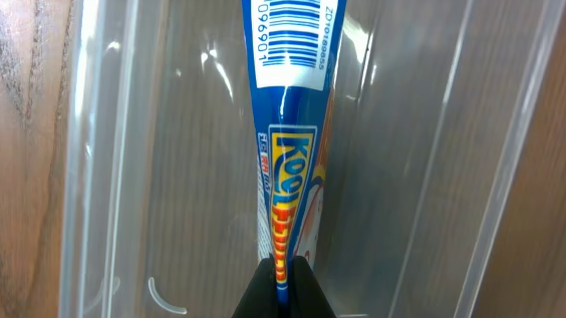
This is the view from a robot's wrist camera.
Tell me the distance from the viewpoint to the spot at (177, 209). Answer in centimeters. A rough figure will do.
18 centimeters

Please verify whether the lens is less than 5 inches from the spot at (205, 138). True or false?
false

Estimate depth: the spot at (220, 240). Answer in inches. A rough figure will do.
8 inches

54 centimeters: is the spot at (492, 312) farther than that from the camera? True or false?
false

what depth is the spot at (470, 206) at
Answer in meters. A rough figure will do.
0.24 meters

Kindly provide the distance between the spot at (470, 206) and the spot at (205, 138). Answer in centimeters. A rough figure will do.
20 centimeters

